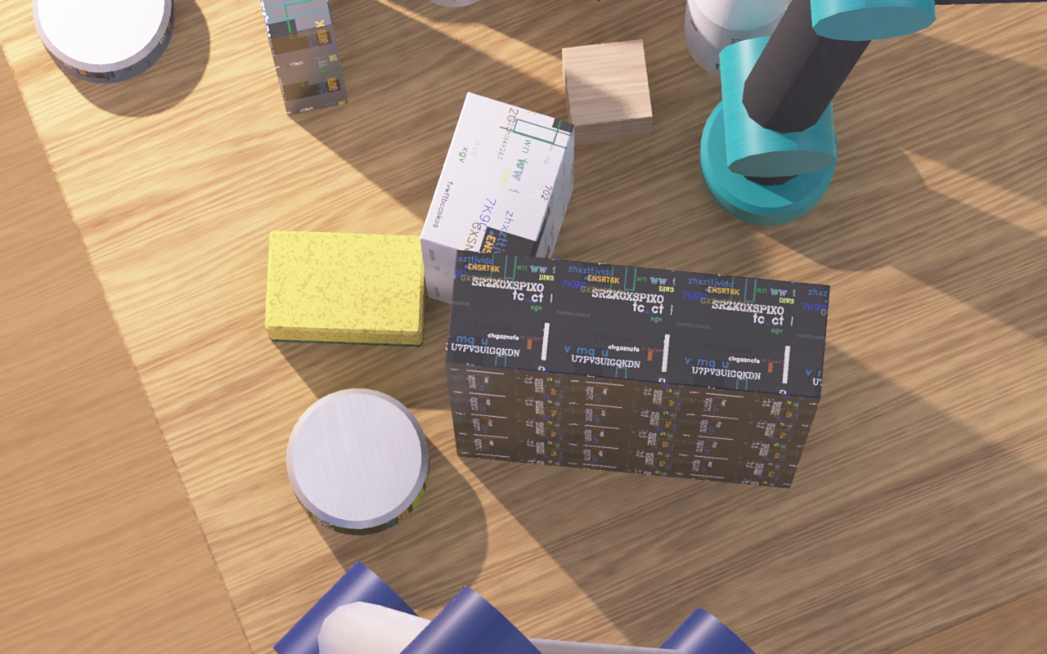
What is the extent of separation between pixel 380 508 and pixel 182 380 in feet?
0.50

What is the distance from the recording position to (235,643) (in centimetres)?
312.7

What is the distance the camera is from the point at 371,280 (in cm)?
246.9

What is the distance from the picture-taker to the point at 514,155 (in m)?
2.36

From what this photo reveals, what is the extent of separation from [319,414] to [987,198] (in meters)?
0.43

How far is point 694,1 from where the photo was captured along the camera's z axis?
242.8 centimetres

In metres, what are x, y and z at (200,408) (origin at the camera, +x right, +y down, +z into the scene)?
(-0.196, 0.049, 2.493)

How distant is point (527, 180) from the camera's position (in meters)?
2.36

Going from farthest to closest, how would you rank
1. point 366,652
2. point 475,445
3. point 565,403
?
point 475,445 → point 565,403 → point 366,652

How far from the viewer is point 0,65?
10.569 ft

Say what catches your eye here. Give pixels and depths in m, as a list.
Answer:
- box [498, 189]: 2.356 m

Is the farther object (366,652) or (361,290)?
(361,290)

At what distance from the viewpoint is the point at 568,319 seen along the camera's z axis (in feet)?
7.23

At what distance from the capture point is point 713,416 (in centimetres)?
227.5

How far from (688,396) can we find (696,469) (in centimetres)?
22.5

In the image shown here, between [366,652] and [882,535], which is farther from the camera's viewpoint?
[882,535]

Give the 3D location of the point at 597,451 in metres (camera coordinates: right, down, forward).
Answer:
(0.044, 0.073, 2.420)

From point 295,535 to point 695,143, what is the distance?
13.52 inches
